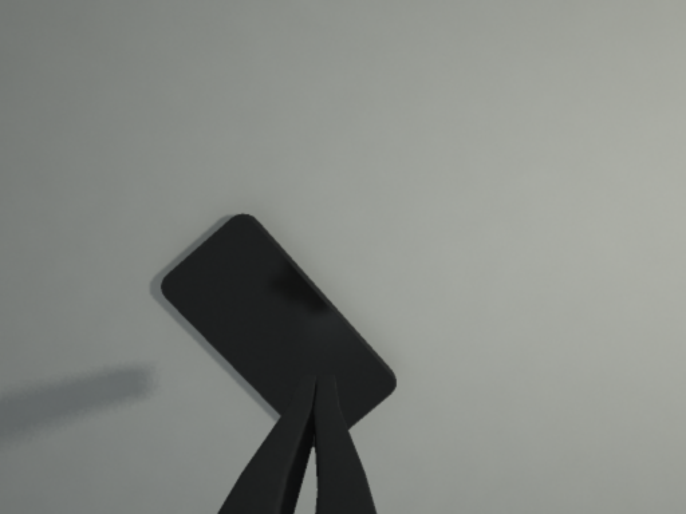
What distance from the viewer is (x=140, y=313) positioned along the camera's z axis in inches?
8.64

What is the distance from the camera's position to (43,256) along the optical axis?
21.2cm

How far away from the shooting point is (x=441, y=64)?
0.696 feet

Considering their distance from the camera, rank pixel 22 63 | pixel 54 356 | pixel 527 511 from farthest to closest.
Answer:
pixel 527 511, pixel 54 356, pixel 22 63

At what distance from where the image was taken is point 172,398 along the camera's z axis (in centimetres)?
22.7

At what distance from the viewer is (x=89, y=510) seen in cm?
23.3

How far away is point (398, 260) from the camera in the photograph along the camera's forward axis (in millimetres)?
225

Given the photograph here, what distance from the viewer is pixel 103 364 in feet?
0.729

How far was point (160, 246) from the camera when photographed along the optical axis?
0.215 m

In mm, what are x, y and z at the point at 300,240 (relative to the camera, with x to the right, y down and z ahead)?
(-25, -10, 220)

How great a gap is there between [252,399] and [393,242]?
131 mm

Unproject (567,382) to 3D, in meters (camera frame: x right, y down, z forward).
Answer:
(0.147, 0.082, 0.242)

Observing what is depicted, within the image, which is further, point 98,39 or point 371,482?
point 371,482

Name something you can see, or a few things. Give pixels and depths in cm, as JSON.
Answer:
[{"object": "phone", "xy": [273, 320], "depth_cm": 21.7}]

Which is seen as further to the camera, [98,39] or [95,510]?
[95,510]

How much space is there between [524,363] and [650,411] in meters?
0.097

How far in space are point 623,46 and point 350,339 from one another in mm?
237

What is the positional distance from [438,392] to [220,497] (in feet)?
0.511
